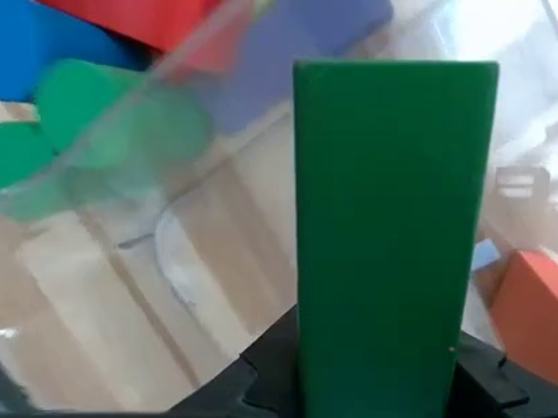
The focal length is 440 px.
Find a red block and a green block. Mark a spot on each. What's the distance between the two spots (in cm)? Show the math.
Red block: pixel (159, 22), depth ≈ 14.6 cm
Green block: pixel (394, 117), depth ≈ 5.6 cm
Offset in the image plane ≈ 8.7 cm
Depth offset = 14.6 - 5.6 = 9.0 cm
Total distance = √(offset in the image plane² + depth offset²) = √(8.7² + 9.0²) = 12.5 cm
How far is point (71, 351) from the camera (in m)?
0.229
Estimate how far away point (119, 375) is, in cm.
22.7
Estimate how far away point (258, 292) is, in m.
0.196
